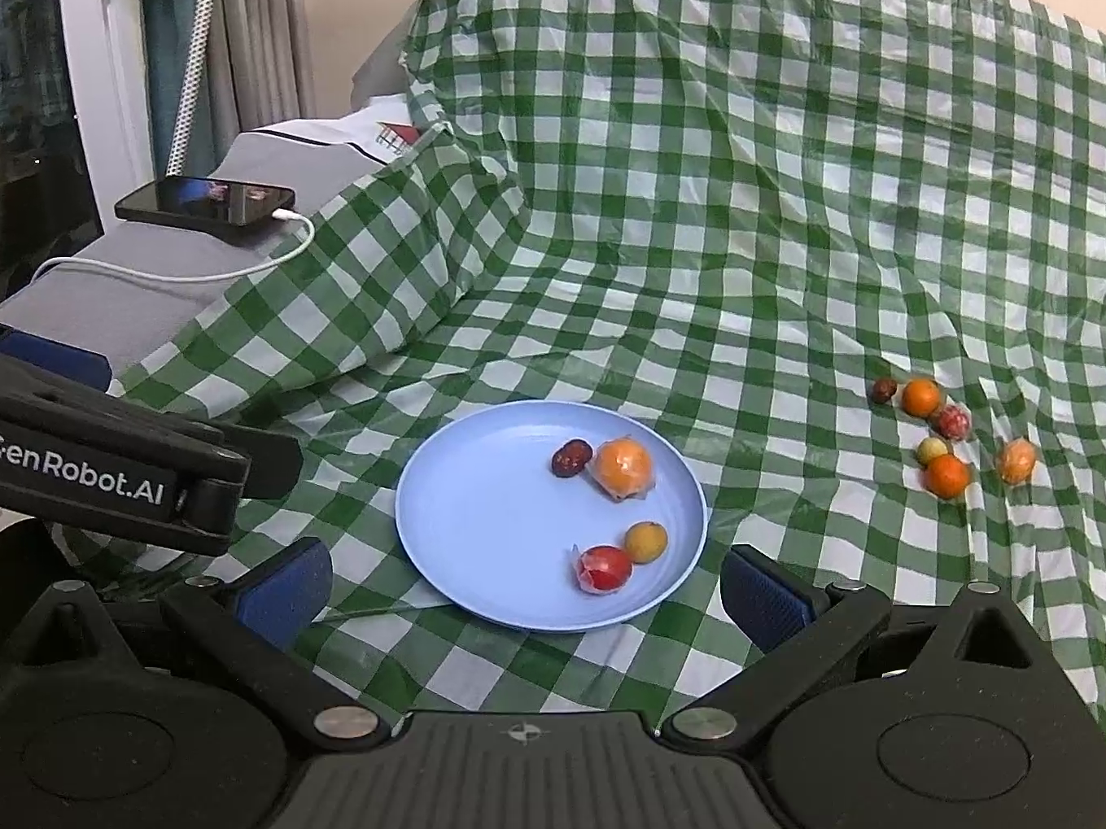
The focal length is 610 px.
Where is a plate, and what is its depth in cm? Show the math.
Position in the image: (483, 509)
Endpoints: (395, 500), (706, 533)
Size in pixels = sqrt((706 - 395)^2 + (533 - 500)^2) = 313 px
Physical size ≈ 19.7 cm
Distance from the camera = focal length * physical size / size in pixels = 610 * 19.7 / 313 = 38.4 cm
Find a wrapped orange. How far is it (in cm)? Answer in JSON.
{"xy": [1016, 460], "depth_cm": 39.6}
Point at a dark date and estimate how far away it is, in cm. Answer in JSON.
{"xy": [882, 390], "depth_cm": 48.8}
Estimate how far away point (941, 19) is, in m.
0.477
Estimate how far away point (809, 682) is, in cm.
6.3
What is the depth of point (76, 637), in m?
0.068
